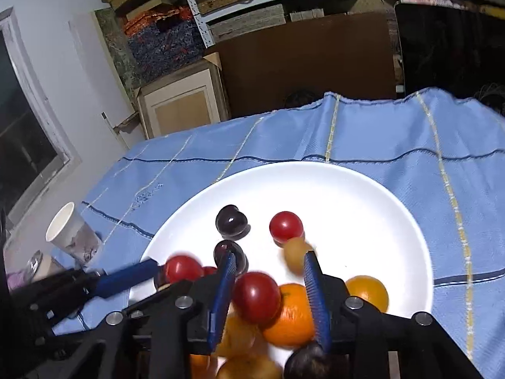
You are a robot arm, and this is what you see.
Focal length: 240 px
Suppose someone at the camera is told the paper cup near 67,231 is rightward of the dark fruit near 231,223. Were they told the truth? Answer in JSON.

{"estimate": "no"}

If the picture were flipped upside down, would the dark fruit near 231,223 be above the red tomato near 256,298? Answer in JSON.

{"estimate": "no"}

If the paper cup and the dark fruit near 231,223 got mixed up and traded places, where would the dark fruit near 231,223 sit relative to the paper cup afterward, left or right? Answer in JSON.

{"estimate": "left"}

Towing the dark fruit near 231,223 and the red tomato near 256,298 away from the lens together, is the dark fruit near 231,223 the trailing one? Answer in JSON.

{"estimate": "no"}

